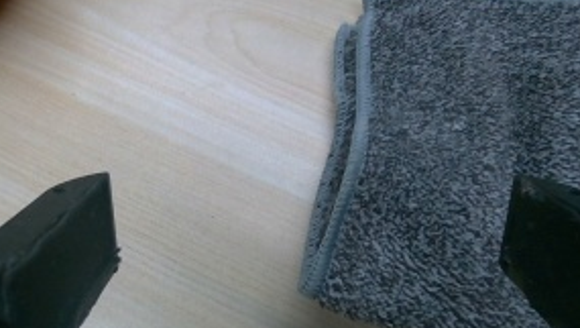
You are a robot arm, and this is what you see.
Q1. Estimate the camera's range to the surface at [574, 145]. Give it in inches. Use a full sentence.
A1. The estimated depth of the surface at [574, 145] from the camera is 6.2 inches.

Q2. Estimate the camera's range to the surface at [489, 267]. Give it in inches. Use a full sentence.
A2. The estimated depth of the surface at [489, 267] from the camera is 5.6 inches.

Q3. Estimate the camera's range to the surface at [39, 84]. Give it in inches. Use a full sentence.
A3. The estimated depth of the surface at [39, 84] from the camera is 7.8 inches.

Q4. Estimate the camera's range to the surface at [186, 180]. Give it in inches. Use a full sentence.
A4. The estimated depth of the surface at [186, 180] from the camera is 7.0 inches.

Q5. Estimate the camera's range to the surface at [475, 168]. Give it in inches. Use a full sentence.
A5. The estimated depth of the surface at [475, 168] from the camera is 6.2 inches.

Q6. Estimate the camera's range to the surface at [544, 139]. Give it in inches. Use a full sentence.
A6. The estimated depth of the surface at [544, 139] from the camera is 6.4 inches.

